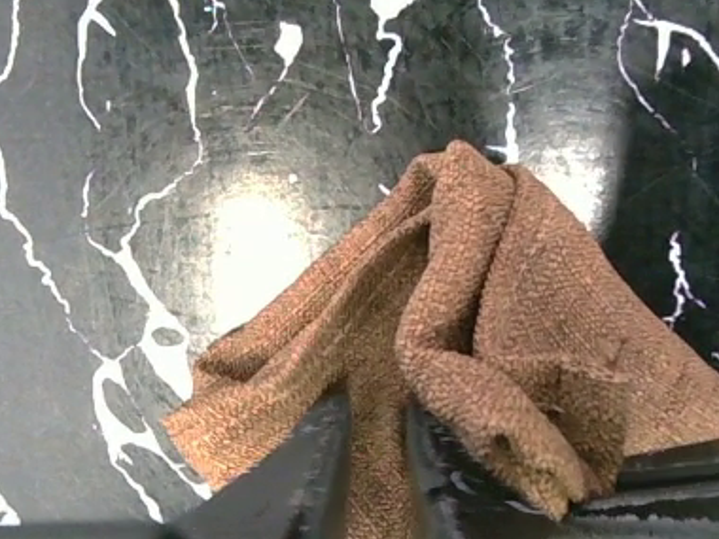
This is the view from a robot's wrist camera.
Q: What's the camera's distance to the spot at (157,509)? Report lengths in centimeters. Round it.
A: 17 cm
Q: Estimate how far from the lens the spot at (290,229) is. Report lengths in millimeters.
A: 153 mm
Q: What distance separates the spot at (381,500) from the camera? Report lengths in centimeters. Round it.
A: 13 cm
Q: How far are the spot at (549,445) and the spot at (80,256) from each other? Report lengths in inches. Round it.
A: 4 in
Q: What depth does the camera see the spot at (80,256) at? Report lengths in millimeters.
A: 159 mm
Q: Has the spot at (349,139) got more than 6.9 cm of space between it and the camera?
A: yep
